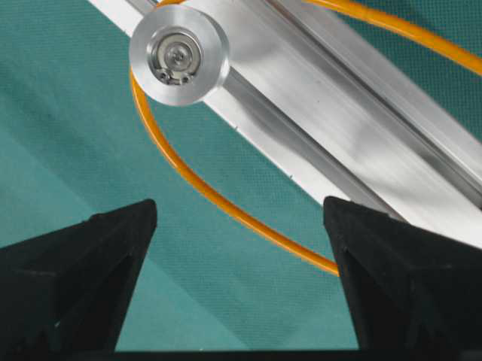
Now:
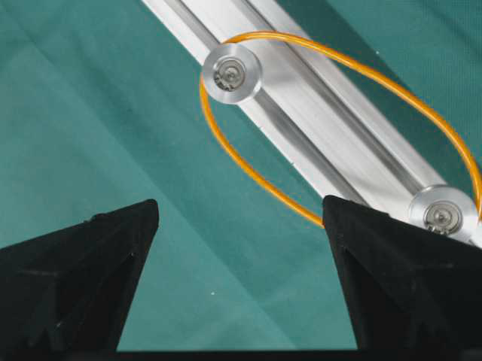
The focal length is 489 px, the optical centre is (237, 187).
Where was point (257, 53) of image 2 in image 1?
[217, 15]
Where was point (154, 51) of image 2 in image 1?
[69, 28]
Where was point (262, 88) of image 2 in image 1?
[233, 69]
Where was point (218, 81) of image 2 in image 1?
[157, 71]
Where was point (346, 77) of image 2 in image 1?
[358, 36]
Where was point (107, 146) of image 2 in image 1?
[27, 170]
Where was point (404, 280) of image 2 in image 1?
on the gripper
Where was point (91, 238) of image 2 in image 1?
on the gripper
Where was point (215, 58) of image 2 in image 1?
[148, 32]
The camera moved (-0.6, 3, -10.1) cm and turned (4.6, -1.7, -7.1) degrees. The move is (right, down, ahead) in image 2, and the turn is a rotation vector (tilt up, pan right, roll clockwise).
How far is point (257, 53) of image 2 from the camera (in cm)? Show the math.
In image 1: (217, 15)
Lens distortion: small
Without the rotation = (217, 15) rotated by (-4.6, 1.7, 7.1) degrees = (250, 58)
Disparity in x = 250 - 257 = -7 px, too small to triangulate
Depth by eye ≈ 30.2 cm
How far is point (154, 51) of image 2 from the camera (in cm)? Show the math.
In image 1: (69, 28)
Lens distortion: small
Without the rotation = (69, 28) rotated by (-4.6, 1.7, 7.1) degrees = (107, 54)
Disparity in x = 107 - 154 = -47 px
Pixels from centre = 107 - 237 = -130 px
Depth = (focal length * move right - pixels from centre * move ahead) / disparity = (489 * (-0.6) - (-130) * (-10.1)) / (-47) = (-293.4 - 1313) / (-47) = -1606.4 / (-47) = 34.2 cm
